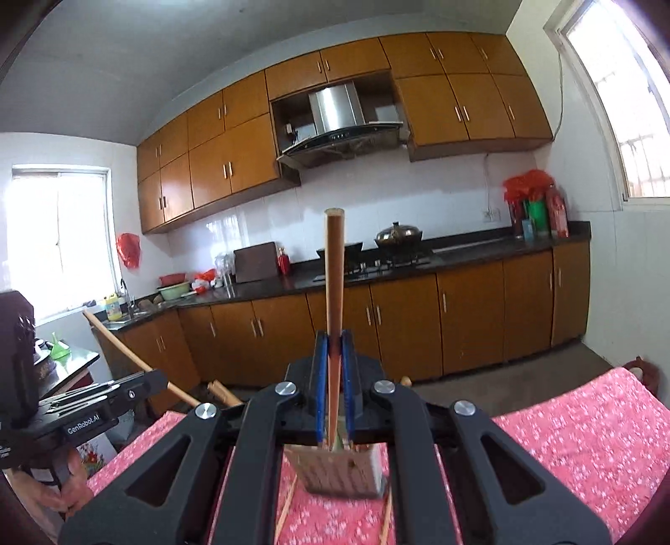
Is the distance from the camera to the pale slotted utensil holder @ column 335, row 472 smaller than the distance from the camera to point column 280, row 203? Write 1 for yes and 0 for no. 1
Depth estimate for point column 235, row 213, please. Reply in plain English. 2.19m, roughly.
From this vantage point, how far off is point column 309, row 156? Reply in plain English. 1.66m from the camera.
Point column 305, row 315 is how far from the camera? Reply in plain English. About 1.55m.
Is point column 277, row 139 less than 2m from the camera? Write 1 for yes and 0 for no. 1
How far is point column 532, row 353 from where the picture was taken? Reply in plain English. Point column 532, row 353 sits about 1.28m away.
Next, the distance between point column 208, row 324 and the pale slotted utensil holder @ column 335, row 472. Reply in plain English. Somewhere around 1.73m.
